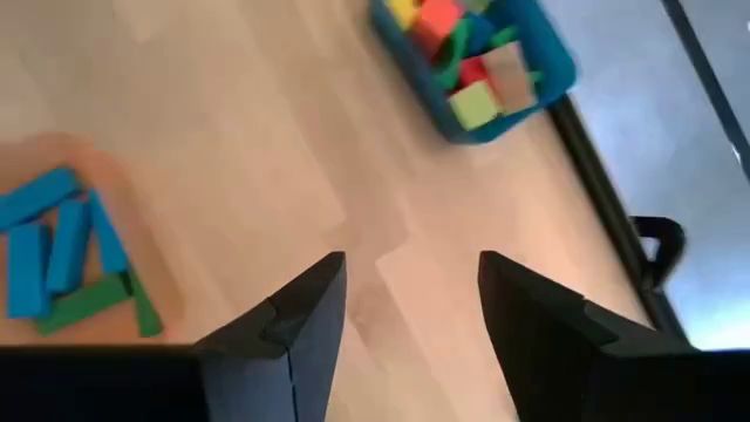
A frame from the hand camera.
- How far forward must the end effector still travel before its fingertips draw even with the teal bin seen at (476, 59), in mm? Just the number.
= 288
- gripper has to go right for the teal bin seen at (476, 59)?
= yes
